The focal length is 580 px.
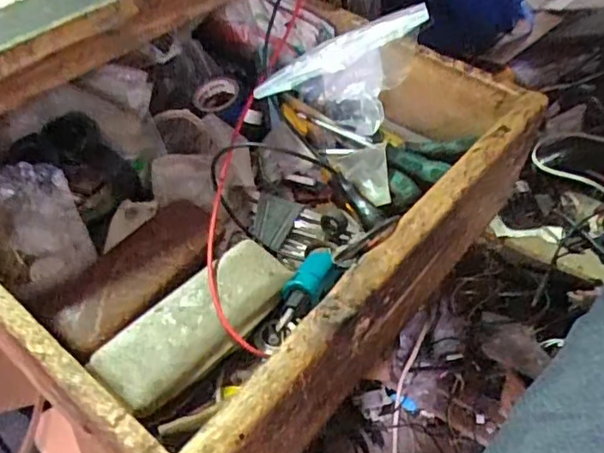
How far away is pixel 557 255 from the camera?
72.3 cm

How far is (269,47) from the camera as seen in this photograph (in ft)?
1.852

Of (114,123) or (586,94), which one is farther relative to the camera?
(586,94)

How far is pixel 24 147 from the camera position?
431 millimetres

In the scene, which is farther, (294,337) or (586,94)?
(586,94)

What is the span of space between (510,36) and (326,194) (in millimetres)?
529

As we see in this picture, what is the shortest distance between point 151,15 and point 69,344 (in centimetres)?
25.3

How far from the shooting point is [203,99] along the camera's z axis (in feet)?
1.814

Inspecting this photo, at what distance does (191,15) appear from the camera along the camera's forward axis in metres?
0.495

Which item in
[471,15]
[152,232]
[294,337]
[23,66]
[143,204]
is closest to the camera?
[294,337]

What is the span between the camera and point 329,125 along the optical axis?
53.1 cm

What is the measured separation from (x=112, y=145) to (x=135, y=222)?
68 millimetres

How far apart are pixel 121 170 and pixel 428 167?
0.838 ft

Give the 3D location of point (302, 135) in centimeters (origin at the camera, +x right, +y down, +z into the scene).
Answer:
(0.0, -8.5, 53.9)

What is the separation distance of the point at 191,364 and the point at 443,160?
0.904ft

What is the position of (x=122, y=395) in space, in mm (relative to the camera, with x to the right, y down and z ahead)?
(-109, 102, 347)

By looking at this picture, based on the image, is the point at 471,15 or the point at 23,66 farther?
the point at 471,15

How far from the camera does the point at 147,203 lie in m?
0.484

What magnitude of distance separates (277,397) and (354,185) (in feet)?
0.845

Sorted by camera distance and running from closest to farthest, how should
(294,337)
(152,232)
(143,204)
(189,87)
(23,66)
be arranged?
(294,337) → (23,66) → (152,232) → (143,204) → (189,87)

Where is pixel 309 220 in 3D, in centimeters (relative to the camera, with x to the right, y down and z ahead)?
(0.6, -0.5, 50.3)

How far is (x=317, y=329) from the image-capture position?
0.315 m

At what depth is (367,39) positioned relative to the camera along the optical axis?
451mm
